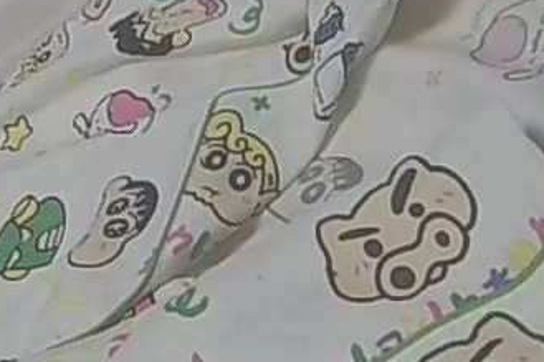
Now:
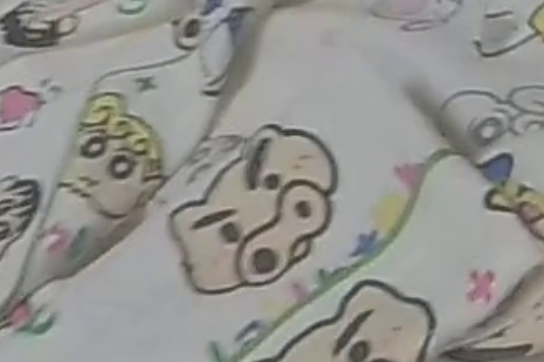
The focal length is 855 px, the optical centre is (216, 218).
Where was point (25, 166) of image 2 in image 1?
[140, 168]
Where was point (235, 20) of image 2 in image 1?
[349, 53]
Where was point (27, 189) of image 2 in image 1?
[143, 190]
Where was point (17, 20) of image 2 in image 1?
[129, 29]
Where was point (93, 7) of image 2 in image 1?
[204, 23]
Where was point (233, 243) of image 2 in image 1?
[375, 258]
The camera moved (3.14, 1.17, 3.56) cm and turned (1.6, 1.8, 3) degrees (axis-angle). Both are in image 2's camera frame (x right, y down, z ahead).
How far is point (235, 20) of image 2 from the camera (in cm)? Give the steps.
Match in image 1: (349, 53)
Lens distortion: small
Without the rotation = (349, 53) rotated by (-1.6, -1.8, -3) degrees = (313, 72)
Parallax in x = 313 - 235 = 78 px
Pixels from centre = 313 - 216 = 97 px
Depth = (focal length × move right - pixels from centre × move ahead) / parallax = (855 × 3.14 - 97 × 3.56) / 78 = (2684.7 - 345.32) / 78 = 2339.38 / 78 = 30.0 cm
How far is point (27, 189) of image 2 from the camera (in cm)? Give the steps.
Match in image 1: (143, 190)
Lens distortion: small
Without the rotation = (143, 190) rotated by (-1.6, -1.8, -3) degrees = (115, 218)
Parallax in x = 115 - 27 = 88 px
Pixels from centre = 115 - 216 = -101 px
Depth = (focal length × move right - pixels from centre × move ahead) / parallax = (855 × 3.14 - (-101) × 3.56) / 88 = (2684.7 - (-359.56)) / 88 = 3044.26 / 88 = 34.6 cm
